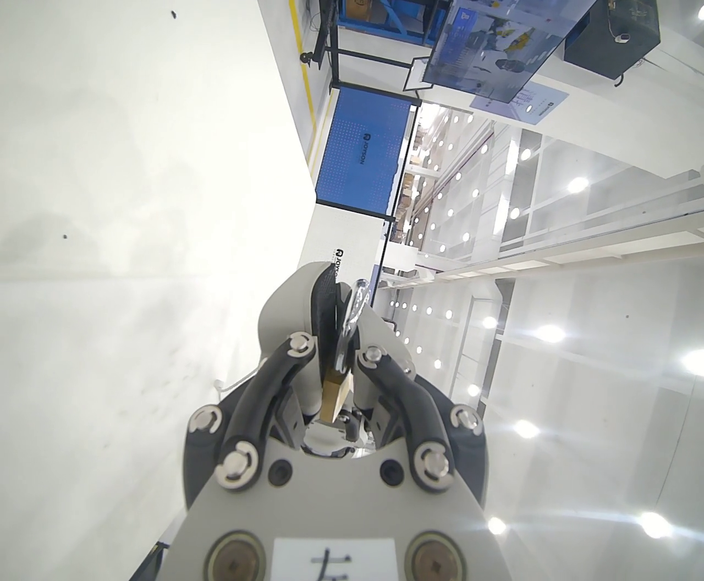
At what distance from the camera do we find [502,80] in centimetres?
205.6

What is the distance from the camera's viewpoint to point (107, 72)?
0.366 feet

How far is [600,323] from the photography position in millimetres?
5317

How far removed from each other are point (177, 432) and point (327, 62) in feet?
11.823

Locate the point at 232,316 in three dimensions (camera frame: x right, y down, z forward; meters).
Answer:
(-0.149, 0.034, 0.357)

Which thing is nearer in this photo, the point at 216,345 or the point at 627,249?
the point at 216,345

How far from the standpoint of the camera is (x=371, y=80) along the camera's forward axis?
119.15 inches

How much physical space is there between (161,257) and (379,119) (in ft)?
12.086

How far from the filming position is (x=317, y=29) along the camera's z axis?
219.7 cm

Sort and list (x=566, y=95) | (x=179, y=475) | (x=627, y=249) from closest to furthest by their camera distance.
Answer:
1. (x=179, y=475)
2. (x=566, y=95)
3. (x=627, y=249)

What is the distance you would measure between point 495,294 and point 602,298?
2.282 metres

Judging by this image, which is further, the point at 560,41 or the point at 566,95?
the point at 566,95

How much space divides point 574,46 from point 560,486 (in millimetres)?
7636

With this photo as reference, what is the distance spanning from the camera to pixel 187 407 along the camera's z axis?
29.5 centimetres

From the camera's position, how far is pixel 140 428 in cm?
21.6

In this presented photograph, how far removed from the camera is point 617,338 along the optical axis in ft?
16.405

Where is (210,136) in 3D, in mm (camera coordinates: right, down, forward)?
(-105, -123, 204)

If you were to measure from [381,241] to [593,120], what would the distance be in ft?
8.818

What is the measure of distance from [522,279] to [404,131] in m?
5.701

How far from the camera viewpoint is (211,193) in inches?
9.01

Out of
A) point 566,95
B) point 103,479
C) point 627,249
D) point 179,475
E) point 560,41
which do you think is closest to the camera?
point 103,479

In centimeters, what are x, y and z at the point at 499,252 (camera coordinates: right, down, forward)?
(374.5, -90.8, 618.5)
